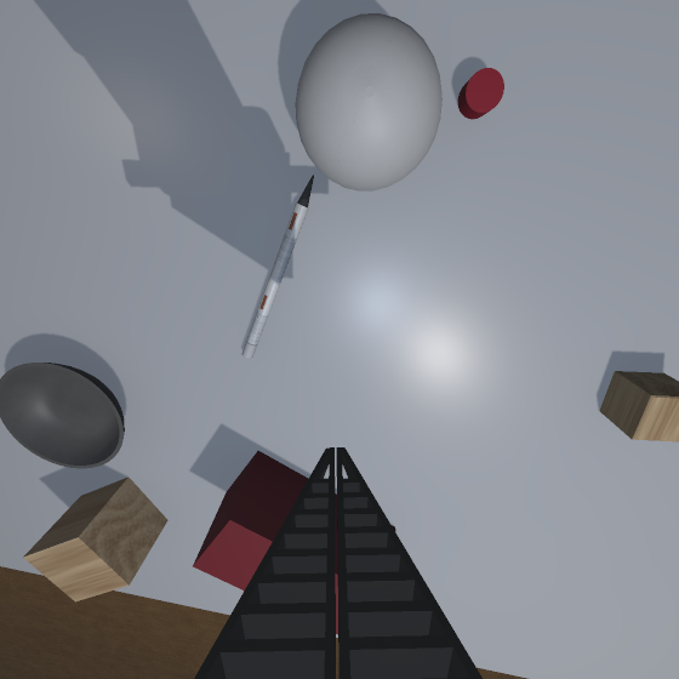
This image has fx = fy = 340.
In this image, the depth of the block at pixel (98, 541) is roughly 25.6 cm.
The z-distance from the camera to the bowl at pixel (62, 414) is 27.0 cm.
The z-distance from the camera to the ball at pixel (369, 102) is 12.7 cm.
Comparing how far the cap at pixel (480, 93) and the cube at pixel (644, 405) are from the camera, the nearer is the cap.
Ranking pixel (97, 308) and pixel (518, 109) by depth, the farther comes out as pixel (97, 308).
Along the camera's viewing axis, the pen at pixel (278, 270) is 21.2 cm out.
